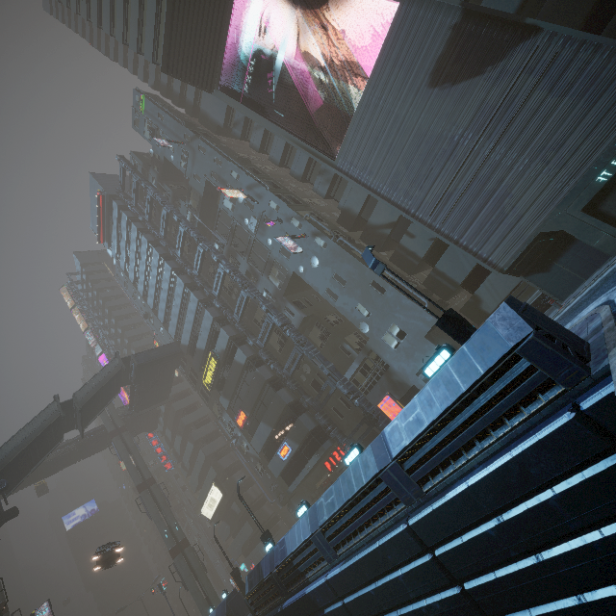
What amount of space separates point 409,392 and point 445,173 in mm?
14634

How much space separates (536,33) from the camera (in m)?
13.0

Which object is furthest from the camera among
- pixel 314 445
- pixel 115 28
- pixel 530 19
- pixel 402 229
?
pixel 115 28

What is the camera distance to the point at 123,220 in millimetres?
41625

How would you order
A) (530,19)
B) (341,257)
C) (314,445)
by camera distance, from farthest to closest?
(314,445) > (341,257) > (530,19)

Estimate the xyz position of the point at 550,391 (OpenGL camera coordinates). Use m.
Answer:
(5.08, -1.75, -6.47)

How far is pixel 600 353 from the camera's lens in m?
6.40

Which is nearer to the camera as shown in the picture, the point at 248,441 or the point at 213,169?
the point at 213,169

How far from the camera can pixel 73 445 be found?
43.1 m

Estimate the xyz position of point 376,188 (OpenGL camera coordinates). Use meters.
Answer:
(4.26, 7.42, -19.06)

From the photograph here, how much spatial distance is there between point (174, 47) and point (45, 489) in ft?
235

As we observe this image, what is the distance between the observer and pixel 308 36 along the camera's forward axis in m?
37.2

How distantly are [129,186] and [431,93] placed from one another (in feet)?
144

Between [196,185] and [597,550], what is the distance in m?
37.9

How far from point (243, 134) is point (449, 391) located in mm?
30858

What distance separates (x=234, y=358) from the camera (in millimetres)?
31156

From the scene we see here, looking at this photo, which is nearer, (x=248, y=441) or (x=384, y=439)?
(x=384, y=439)

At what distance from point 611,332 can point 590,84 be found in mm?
11992

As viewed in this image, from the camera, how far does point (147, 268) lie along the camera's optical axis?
40656mm

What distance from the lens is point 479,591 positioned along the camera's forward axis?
803 cm

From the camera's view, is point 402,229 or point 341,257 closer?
point 402,229

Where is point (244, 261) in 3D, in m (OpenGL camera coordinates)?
(-6.43, 4.76, -31.41)

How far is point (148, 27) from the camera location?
25766mm
